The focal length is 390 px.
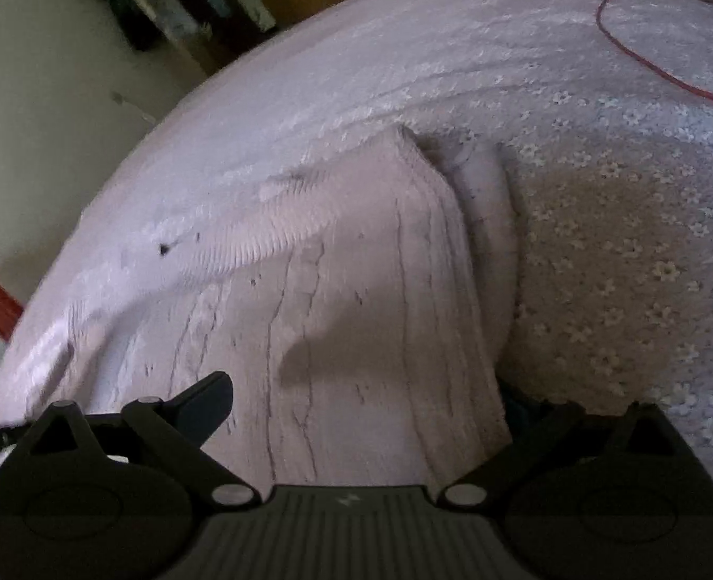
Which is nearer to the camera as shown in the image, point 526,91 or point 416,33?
point 526,91

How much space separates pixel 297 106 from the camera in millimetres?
454

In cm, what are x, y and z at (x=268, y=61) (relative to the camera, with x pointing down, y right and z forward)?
(-56.3, -21.6, 84.9)

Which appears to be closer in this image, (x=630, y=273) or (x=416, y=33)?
(x=630, y=273)

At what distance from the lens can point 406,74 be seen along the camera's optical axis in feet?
1.159

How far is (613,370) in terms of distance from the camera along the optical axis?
11.9 cm

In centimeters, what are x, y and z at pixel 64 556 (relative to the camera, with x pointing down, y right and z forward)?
(3.7, -4.0, 3.4)

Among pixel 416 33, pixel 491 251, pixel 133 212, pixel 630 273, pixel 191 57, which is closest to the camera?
pixel 630 273

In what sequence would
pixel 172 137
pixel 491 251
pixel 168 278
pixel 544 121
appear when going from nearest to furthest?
pixel 491 251, pixel 544 121, pixel 168 278, pixel 172 137

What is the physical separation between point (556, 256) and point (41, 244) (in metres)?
2.264

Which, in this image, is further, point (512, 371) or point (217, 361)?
point (217, 361)

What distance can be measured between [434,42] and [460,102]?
177 mm

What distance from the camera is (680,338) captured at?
109 millimetres

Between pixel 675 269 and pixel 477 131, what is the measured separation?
15.7cm

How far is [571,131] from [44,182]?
238.4 centimetres

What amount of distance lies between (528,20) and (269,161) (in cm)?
31.5

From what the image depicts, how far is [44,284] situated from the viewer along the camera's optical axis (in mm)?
732

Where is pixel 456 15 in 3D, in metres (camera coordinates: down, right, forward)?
(-0.359, 0.132, 0.421)

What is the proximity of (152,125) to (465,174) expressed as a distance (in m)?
2.840

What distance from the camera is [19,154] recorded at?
1.480m

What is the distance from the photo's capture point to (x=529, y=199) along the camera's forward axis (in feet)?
0.613

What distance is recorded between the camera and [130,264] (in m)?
0.422

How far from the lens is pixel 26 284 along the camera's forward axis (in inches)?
58.52
